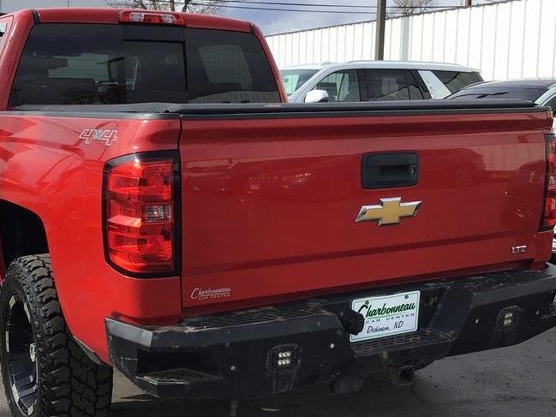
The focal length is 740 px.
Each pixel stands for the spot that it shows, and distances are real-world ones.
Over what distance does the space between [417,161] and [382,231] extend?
0.31 metres

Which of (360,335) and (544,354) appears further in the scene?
(544,354)

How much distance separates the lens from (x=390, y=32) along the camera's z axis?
1772 centimetres

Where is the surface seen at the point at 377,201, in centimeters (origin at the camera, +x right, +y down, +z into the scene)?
(38, -3, 289)

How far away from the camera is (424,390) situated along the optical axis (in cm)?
417

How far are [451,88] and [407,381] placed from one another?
8.49 metres

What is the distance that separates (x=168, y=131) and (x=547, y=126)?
71.5 inches

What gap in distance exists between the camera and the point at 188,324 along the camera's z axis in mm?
2536

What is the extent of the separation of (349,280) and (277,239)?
1.32 ft

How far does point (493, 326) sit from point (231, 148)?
140 cm

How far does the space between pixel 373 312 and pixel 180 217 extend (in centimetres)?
92

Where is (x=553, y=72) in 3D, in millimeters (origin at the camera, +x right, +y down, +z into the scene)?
(5054, -2510, 14159)

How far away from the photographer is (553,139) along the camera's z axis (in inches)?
133

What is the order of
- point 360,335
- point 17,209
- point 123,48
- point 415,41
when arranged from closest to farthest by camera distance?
1. point 360,335
2. point 17,209
3. point 123,48
4. point 415,41

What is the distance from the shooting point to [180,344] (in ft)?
7.99

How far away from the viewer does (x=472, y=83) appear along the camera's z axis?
11562 mm

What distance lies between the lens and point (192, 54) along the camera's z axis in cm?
446

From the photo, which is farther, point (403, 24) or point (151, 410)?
point (403, 24)

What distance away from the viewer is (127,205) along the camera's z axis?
2.44 metres

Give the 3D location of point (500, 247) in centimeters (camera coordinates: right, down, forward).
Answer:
(97, 17, 333)

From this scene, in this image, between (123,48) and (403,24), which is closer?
(123,48)

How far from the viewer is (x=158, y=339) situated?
2.43m

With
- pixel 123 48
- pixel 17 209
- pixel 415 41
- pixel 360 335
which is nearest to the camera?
pixel 360 335
